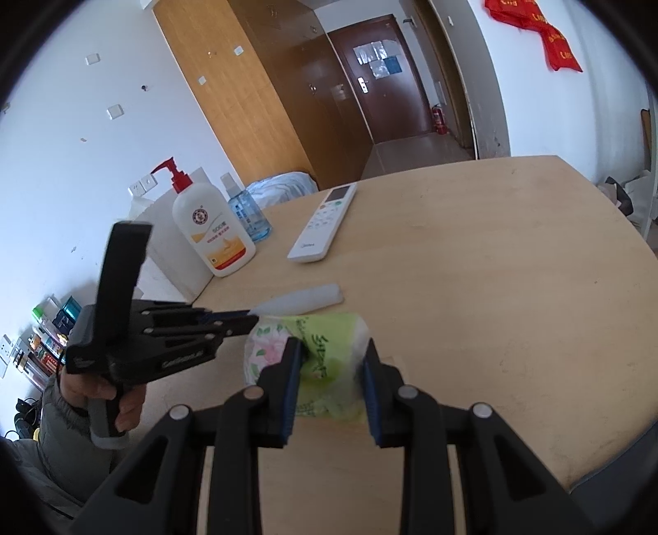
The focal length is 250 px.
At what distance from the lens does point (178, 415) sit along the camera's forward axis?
0.062 m

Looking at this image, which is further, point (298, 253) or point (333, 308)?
point (298, 253)

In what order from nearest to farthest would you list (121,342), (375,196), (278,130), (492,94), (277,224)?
(121,342) < (375,196) < (277,224) < (492,94) < (278,130)

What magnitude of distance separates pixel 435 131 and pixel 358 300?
13.009ft

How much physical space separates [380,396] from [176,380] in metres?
0.264

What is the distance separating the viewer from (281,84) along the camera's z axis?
1280mm

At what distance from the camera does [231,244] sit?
0.347 meters

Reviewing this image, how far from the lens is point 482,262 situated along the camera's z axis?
0.198 metres

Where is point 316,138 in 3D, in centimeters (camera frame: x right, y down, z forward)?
(-10.1, -107.6, 169.6)

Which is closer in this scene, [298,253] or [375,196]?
[298,253]

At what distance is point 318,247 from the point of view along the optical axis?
28.5 cm

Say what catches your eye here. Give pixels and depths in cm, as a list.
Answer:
- sleeve (304, 301): 24.6 cm
- soft tissue pack (325, 362): 10.4 cm

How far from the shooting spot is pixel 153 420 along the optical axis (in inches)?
7.92

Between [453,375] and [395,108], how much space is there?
4.012 metres

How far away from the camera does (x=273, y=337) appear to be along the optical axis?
13.9 cm

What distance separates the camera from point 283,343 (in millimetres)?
134

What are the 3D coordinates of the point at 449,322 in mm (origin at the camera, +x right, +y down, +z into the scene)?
(90, 31, 172)

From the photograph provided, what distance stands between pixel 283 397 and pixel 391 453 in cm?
9.3
